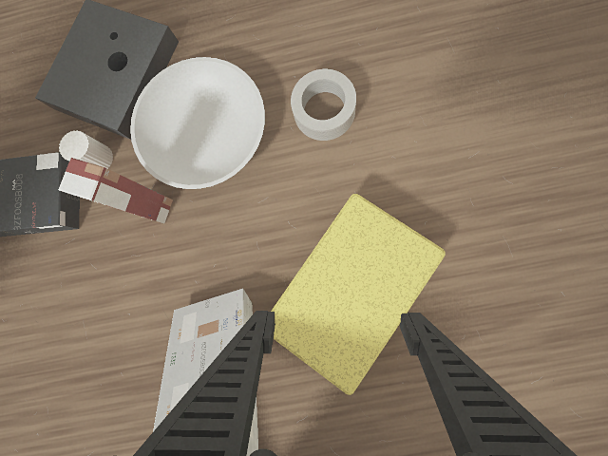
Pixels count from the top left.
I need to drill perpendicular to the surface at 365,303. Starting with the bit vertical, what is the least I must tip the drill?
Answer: 0°
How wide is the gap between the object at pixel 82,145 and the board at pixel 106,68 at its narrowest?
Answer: 0.012 metres
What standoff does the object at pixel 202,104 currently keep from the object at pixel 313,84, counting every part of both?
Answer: 0.020 metres
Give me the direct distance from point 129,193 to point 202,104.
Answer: 0.102 metres
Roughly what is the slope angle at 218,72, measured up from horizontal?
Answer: 51°
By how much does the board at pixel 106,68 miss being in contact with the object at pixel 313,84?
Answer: 0.115 metres
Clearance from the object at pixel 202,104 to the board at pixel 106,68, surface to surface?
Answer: 0.006 metres
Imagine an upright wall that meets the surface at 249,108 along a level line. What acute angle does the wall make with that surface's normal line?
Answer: 41°
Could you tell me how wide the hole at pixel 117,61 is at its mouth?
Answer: 0.017 metres
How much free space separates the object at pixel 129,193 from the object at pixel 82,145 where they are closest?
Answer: 0.042 metres
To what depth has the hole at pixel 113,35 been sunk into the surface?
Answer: 0.004 metres
